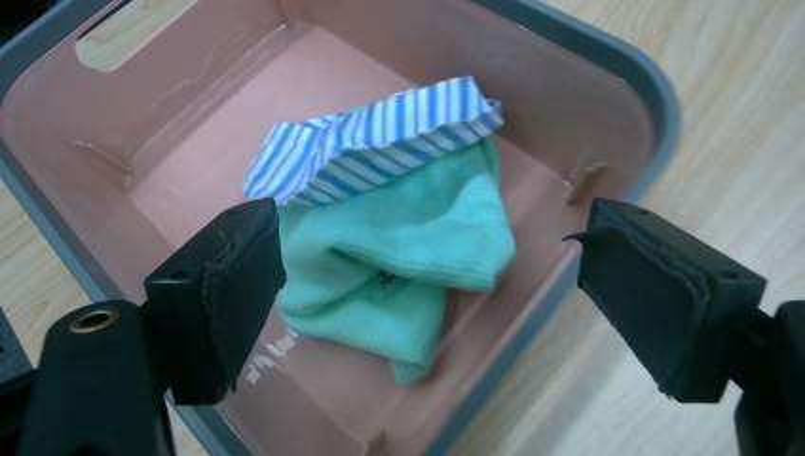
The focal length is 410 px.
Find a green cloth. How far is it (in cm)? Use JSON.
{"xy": [414, 238], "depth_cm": 18.1}
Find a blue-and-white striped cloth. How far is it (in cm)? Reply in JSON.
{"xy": [331, 156], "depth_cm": 17.6}
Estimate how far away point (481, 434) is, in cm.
19.0
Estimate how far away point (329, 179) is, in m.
0.180
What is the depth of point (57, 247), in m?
0.152
